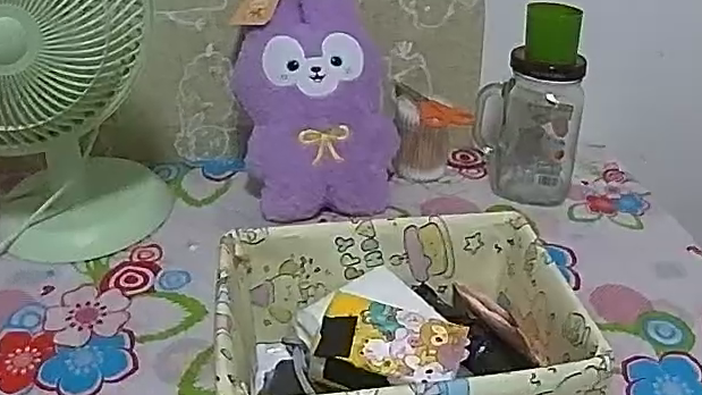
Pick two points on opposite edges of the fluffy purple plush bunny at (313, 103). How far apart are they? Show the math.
Actual size ≈ 12.0 cm
Edges: (251, 116), (380, 91)
Apparent size = √((380 - 251)² + (116 - 91)²) = 131 px
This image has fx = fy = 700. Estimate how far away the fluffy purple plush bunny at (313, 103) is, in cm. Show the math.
Distance = focal length · actual size / apparent size = 700 · 12.0 / 131 = 64.1 cm
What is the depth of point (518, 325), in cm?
43.0
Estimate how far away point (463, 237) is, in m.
0.449
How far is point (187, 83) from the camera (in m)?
0.703
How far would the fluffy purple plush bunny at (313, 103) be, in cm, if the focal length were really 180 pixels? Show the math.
Distance = focal length · actual size / apparent size = 180 · 12.0 / 131 = 16.5 cm
